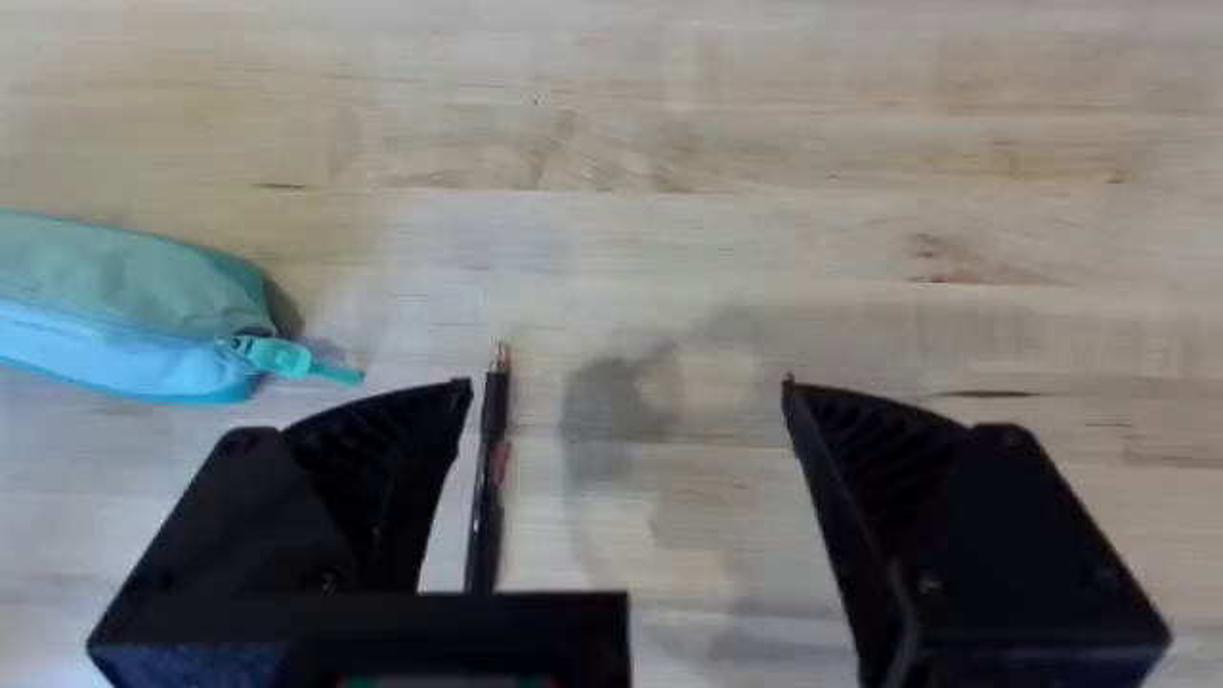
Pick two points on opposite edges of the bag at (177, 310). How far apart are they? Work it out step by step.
Real size ≈ 8.6 cm
Endpoints: (162, 400), (189, 242)
Size in the image = √((189 - 162)² + (400 - 242)²) = 160 px
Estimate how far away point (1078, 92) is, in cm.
37.5
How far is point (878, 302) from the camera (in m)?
0.376
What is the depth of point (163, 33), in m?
0.416
